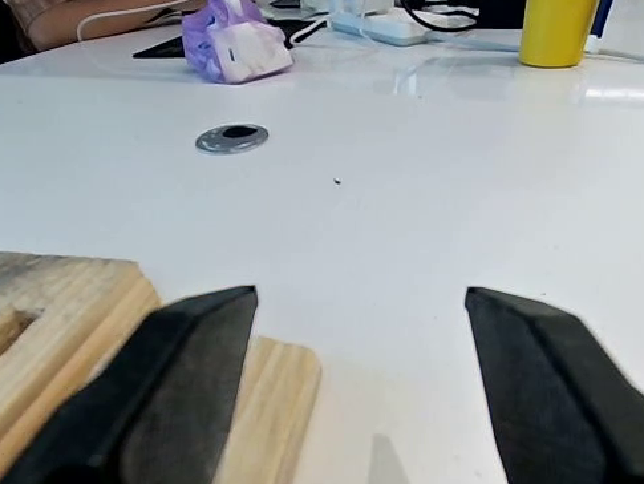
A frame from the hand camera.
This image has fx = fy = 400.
Which object lies further away from the lens, the surface at (320, 161) or the surface at (260, 361)?
the surface at (320, 161)
Which object lies further away from the lens, the surface at (254, 177) or the surface at (193, 326)?
the surface at (254, 177)
Which object lies further away from the lens, the surface at (348, 197) or the surface at (506, 297)?
the surface at (348, 197)
camera to the surface at (300, 177) distance pls
No need to be exact.
roughly 288 mm
Can you measure the surface at (348, 197) to the surface at (506, 297)? No need to be exact.
roughly 179 mm
What distance is there between the surface at (320, 161) and the surface at (193, 326)? No need to be exact.
roughly 245 mm
Kindly provide the distance between the surface at (260, 361) and the surface at (254, 177). No need to be exact.
roughly 181 mm
